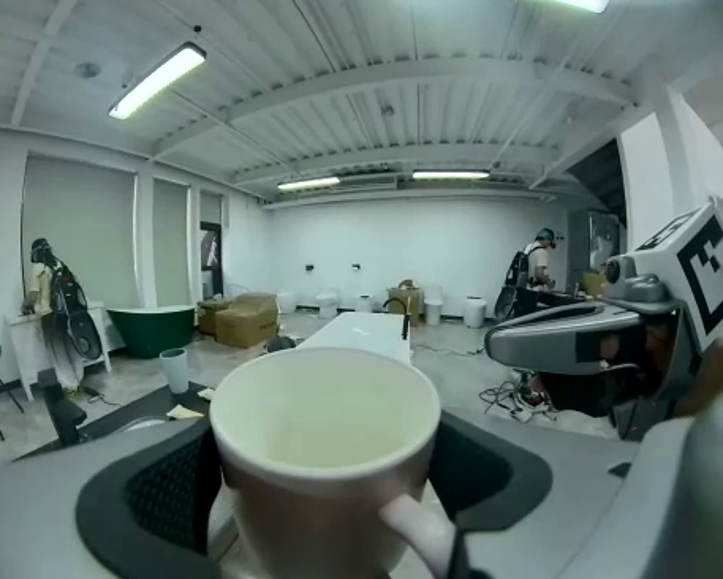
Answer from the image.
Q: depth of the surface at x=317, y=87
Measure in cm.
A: It's 175.7 cm away.
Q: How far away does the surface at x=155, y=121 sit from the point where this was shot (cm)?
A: 178.4 cm from the camera.
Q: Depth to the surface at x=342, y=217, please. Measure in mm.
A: Looks like 5050 mm.
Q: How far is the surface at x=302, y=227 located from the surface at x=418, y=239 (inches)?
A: Approximately 99.9 in.
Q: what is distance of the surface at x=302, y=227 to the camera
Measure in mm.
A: I'd estimate 5236 mm.
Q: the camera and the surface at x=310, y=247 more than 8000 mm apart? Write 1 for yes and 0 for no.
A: 0
